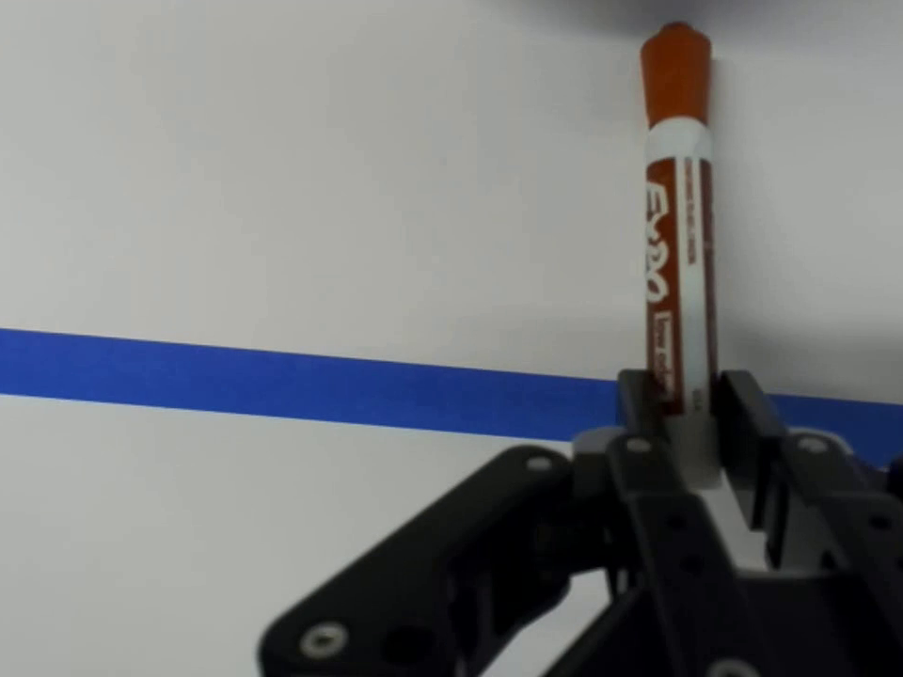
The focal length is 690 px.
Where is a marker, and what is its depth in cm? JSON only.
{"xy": [675, 53], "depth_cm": 18.0}
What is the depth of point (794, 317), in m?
0.217
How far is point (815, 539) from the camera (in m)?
0.105
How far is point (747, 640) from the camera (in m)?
0.073
